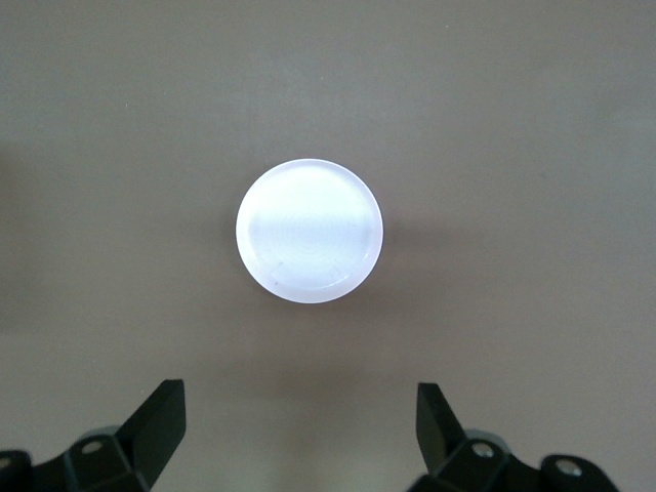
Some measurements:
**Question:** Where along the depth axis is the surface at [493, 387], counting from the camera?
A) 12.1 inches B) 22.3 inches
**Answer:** B)

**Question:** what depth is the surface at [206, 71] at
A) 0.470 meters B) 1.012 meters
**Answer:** A)

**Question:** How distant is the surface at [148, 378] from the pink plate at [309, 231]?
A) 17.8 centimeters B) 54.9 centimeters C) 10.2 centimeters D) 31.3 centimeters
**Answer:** D)

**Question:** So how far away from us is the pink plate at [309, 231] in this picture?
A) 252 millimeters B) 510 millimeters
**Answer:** B)

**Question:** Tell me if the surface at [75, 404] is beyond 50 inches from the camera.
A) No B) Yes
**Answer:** A)

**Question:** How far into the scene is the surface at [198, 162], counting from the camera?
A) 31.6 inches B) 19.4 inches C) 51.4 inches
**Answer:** B)

